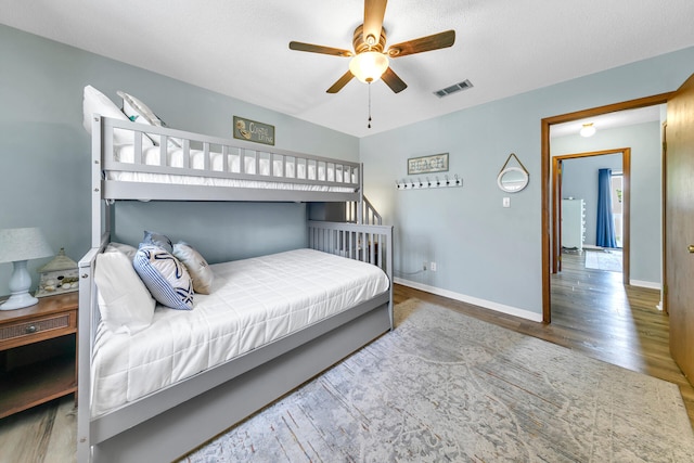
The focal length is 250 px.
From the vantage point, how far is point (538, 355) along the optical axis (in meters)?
2.00

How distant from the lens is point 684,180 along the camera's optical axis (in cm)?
165

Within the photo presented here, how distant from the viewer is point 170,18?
1.67m

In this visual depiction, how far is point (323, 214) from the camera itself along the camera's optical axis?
10.5 ft

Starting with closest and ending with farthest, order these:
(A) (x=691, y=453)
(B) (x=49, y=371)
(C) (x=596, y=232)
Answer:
(A) (x=691, y=453) < (B) (x=49, y=371) < (C) (x=596, y=232)

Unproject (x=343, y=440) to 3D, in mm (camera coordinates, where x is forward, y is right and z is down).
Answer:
(1281, -20, 1080)

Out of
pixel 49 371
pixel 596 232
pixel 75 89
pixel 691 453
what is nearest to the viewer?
pixel 691 453

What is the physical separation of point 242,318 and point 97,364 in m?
0.55

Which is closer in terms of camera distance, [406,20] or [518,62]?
[406,20]

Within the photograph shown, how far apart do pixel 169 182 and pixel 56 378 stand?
1318 mm

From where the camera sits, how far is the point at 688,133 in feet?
5.28

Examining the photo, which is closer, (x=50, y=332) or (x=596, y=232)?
(x=50, y=332)

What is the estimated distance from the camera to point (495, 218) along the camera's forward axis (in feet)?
9.56

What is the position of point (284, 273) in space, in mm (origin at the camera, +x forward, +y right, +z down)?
(2086, -524, 355)

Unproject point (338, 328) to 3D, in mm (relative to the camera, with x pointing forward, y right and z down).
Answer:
(1928, -63, 749)

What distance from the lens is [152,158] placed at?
5.00 ft

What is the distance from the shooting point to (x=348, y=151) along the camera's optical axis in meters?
4.21

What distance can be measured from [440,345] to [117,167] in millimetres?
2599

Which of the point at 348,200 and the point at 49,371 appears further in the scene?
the point at 348,200

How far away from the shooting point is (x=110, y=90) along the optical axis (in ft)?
6.88

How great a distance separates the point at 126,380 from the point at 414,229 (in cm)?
335

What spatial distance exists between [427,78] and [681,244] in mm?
2282

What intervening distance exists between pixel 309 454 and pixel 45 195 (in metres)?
2.49
